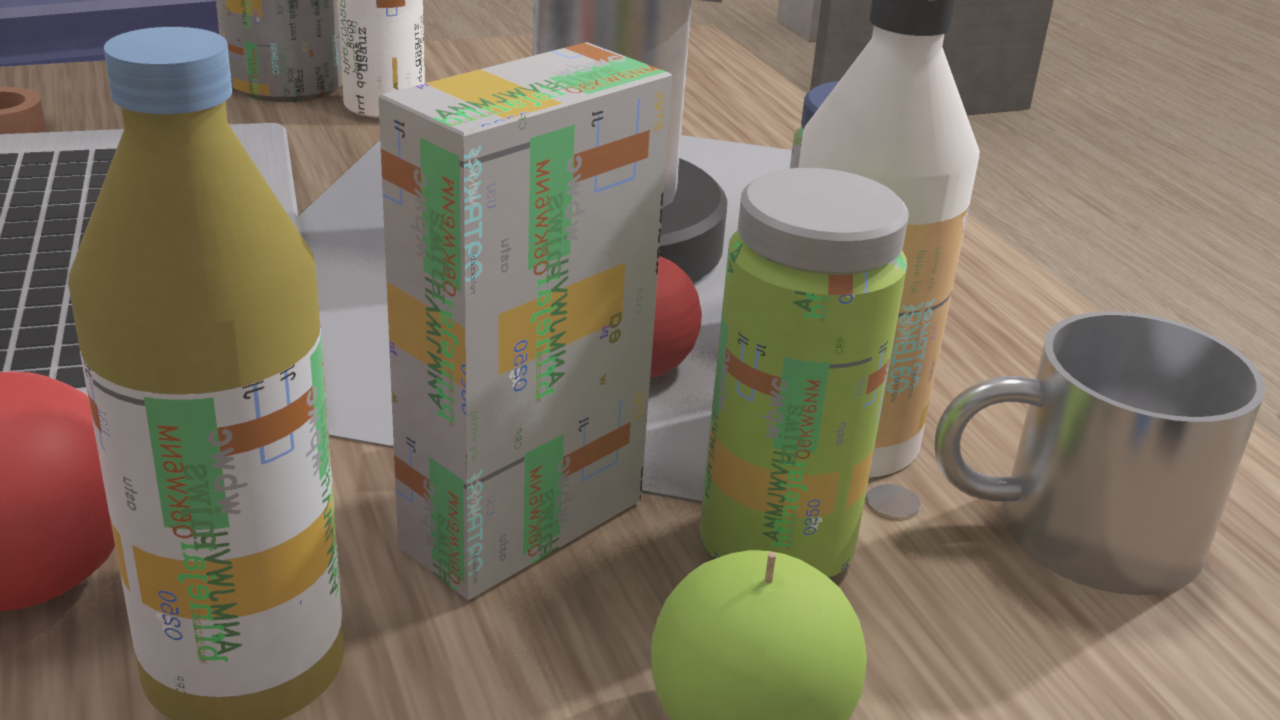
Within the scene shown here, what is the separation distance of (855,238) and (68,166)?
20.29 inches

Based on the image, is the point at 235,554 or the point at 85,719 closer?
the point at 235,554

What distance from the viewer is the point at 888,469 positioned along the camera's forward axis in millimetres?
561

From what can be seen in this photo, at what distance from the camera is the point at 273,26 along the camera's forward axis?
0.862 m

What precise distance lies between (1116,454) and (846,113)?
0.519 feet

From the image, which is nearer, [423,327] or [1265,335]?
[423,327]

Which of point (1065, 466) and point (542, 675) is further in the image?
point (1065, 466)

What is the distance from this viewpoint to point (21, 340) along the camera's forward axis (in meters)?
0.589

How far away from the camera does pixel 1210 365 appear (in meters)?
0.522

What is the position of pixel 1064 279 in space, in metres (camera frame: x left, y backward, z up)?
(-0.760, -2.392, 0.144)

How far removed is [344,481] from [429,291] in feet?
0.462

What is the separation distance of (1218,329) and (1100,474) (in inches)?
77.00

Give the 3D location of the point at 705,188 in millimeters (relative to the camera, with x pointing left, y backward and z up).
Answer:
(-35, -722, 93)

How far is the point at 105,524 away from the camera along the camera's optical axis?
450mm

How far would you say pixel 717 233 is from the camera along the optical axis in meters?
0.699

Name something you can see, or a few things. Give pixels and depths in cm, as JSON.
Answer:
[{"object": "box", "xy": [520, 303], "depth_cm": 43.5}, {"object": "mug", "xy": [1112, 459], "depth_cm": 48.1}]

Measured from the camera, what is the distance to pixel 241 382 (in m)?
0.363

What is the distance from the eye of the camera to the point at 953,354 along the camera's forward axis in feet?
2.153
